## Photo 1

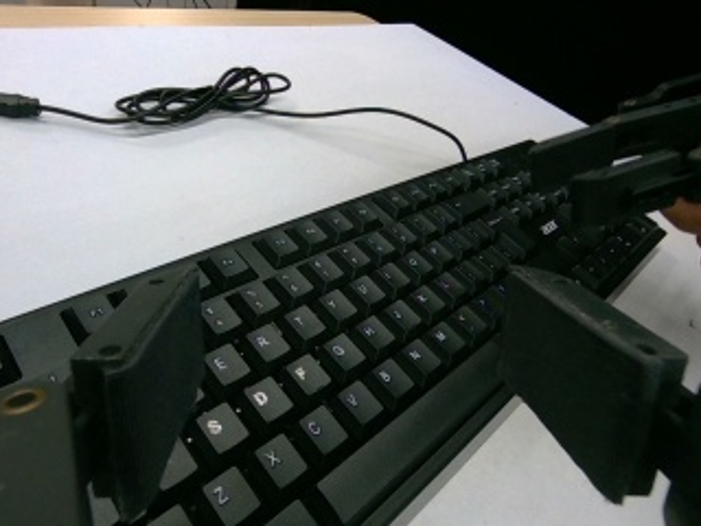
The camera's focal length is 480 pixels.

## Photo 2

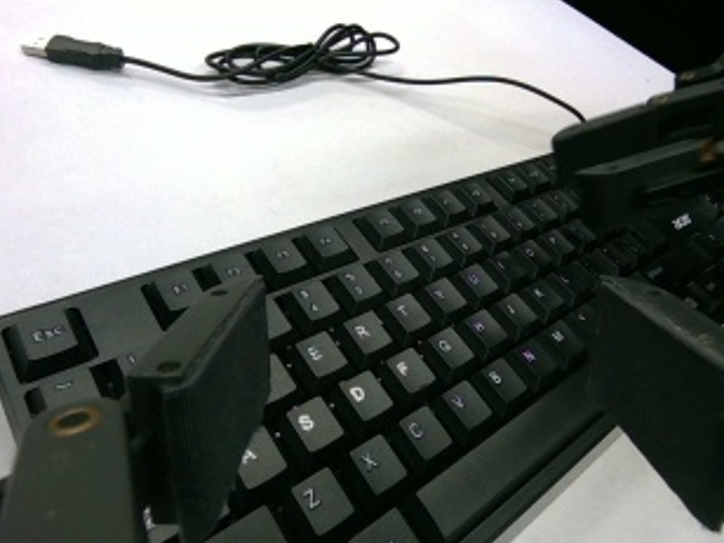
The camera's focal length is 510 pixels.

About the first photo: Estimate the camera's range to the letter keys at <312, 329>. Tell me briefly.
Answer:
Approximately 189 millimetres.
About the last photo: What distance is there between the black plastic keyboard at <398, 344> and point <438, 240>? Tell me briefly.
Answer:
55 millimetres or so.
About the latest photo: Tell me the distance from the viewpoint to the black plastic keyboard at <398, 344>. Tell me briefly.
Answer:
I'd say 180 millimetres.
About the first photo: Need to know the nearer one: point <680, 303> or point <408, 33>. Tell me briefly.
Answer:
point <680, 303>
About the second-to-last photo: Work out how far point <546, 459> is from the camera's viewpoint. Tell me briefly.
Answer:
Close to 208 millimetres.
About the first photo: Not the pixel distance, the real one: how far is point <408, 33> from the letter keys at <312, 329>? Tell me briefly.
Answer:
They're about 550 millimetres apart.
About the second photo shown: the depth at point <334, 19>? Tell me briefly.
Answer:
392 millimetres from the camera.
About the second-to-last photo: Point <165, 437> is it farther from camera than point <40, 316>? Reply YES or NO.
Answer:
NO
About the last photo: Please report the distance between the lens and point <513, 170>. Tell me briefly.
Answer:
It's 266 millimetres away.
